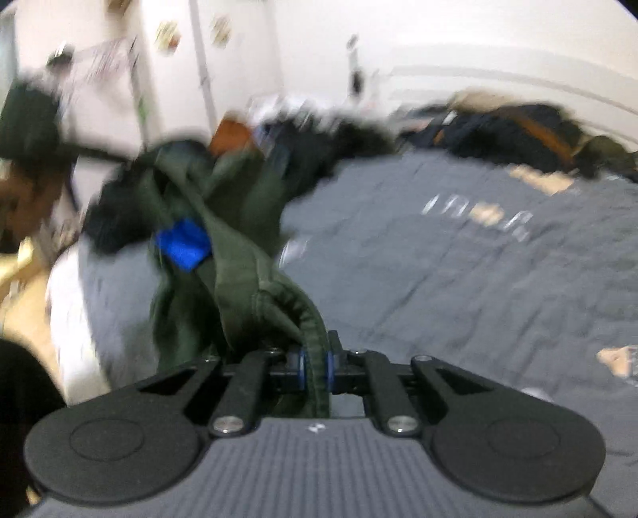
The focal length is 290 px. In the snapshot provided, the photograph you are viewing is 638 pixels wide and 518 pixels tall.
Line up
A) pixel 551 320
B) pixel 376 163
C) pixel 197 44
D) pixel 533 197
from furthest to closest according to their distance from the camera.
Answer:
1. pixel 197 44
2. pixel 376 163
3. pixel 533 197
4. pixel 551 320

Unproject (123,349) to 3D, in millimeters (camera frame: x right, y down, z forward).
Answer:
(-251, 107, 313)

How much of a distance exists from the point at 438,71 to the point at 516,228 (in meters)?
1.493

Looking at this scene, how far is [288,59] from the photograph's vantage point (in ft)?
6.839

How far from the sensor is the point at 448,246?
0.411 meters

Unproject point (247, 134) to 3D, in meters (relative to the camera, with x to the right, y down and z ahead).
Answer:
(-0.181, -0.347, 0.705)

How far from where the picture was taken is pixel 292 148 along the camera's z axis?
599mm

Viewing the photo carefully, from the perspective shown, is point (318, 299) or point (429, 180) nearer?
point (318, 299)

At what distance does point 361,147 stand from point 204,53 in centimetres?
180.7

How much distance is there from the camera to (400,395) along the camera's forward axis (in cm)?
6.7

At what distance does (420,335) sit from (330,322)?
97mm

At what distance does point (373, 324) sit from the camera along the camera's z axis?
0.998ft

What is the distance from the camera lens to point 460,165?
2.385 ft

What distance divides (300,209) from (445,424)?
53.6 centimetres

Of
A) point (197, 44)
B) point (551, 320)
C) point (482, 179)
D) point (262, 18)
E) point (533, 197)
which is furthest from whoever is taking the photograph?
point (262, 18)

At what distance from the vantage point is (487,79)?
1189 mm

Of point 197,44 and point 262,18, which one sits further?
point 262,18

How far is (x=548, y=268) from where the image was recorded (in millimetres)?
335

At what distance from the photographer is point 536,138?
2.111ft

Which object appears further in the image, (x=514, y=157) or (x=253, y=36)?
(x=253, y=36)

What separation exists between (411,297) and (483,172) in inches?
22.01

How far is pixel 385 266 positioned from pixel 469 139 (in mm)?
628

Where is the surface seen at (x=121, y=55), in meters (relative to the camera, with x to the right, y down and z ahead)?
(-1.449, -1.574, 1.399)
